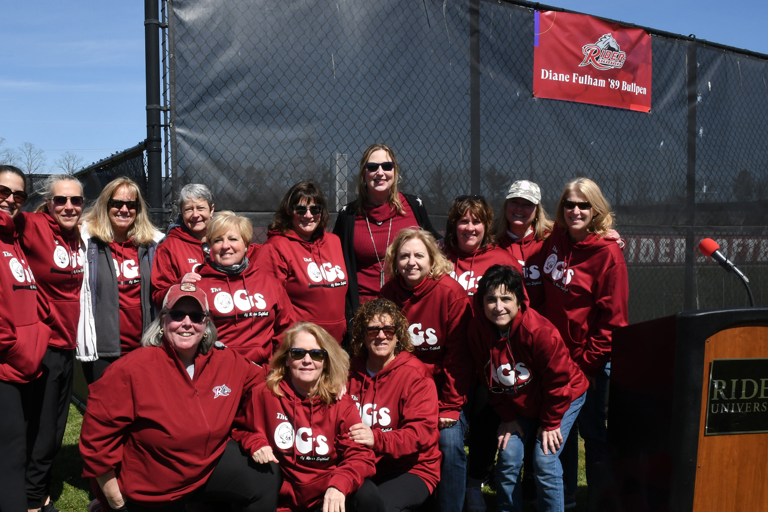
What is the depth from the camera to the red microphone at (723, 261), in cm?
344.3
